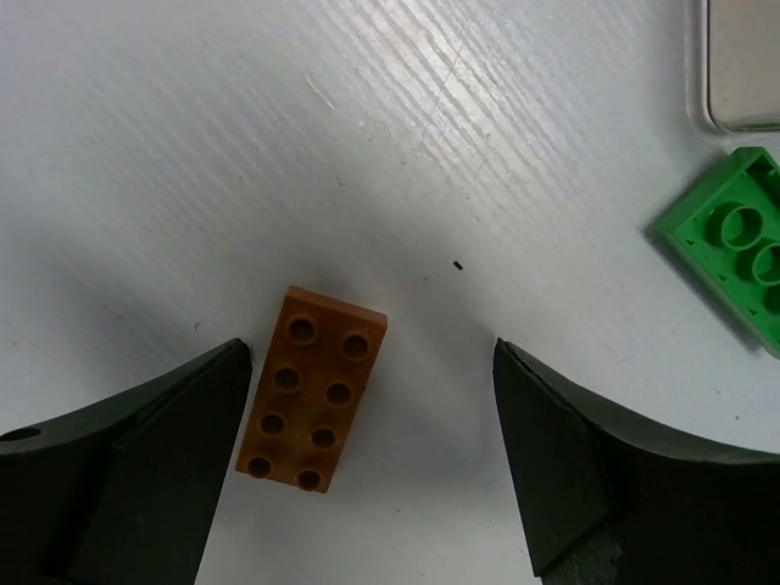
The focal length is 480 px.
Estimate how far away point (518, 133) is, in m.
0.135
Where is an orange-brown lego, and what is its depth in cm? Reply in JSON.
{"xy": [326, 341], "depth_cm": 14.1}
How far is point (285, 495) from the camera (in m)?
0.168
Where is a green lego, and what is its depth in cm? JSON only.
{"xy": [722, 228], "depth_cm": 13.5}
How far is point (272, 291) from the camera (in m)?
0.146
